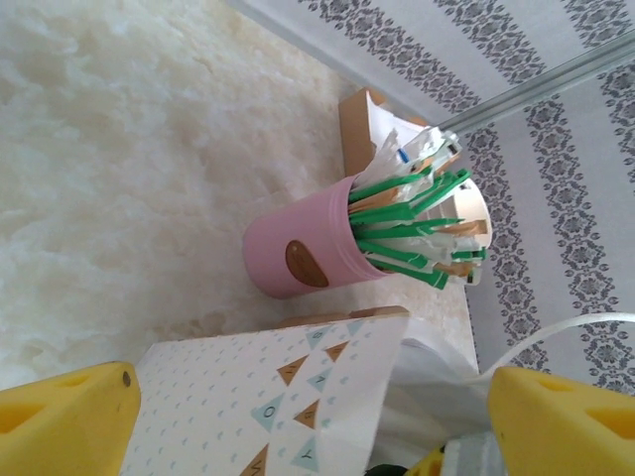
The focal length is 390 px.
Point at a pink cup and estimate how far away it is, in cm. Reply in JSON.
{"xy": [298, 258], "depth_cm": 38.1}
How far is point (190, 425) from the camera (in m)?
0.192
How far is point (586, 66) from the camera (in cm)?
73.6
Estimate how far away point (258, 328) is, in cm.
43.2
